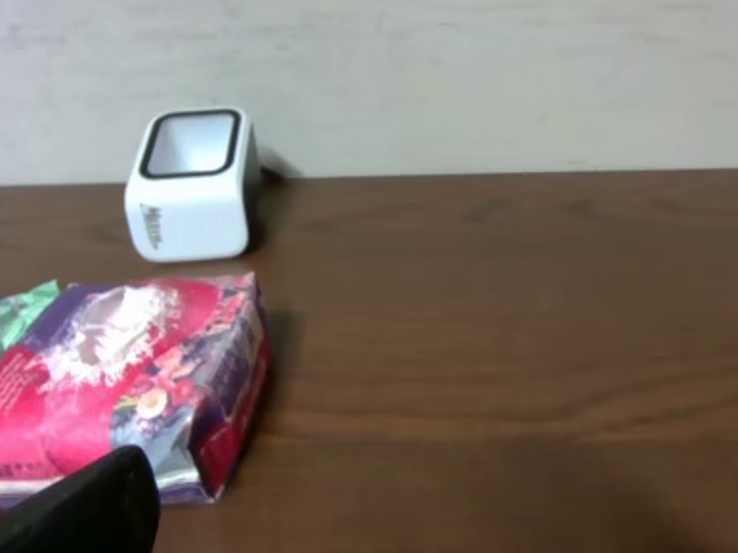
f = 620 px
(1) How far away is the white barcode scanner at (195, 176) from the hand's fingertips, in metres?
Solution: 0.430
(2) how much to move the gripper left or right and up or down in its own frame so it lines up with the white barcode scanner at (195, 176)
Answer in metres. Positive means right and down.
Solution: (-0.197, 0.059)
